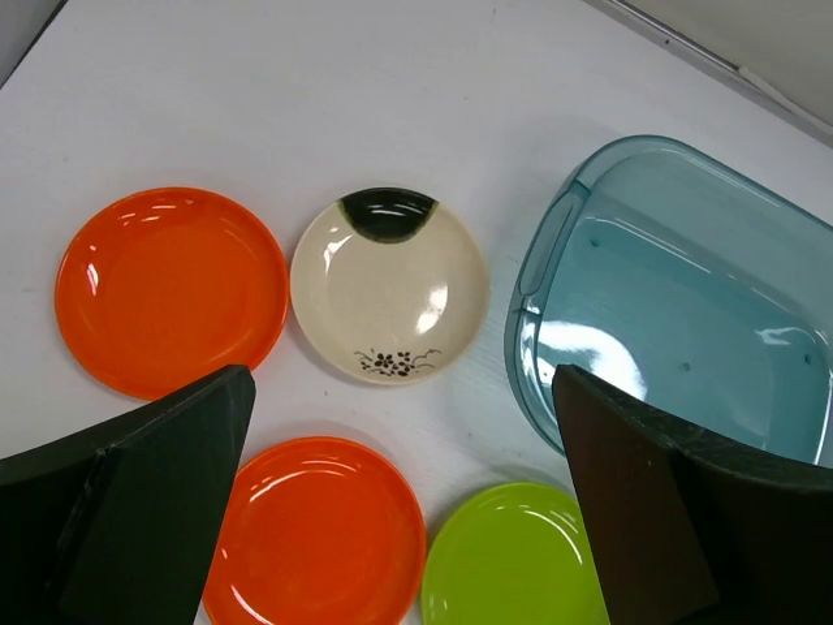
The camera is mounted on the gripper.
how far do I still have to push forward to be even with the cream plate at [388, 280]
Depth-wise, along the approach, the cream plate at [388, 280] lies in front of the fingers by 19 cm.
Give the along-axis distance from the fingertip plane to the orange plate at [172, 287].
For the fingertips to be even with the orange plate at [172, 287], the arm must advance 16 cm.
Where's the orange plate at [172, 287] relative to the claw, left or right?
To bring the tool in line with the orange plate at [172, 287], nudge it left.
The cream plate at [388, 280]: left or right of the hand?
Aligning the TCP with the cream plate at [388, 280] requires a shift to the left.
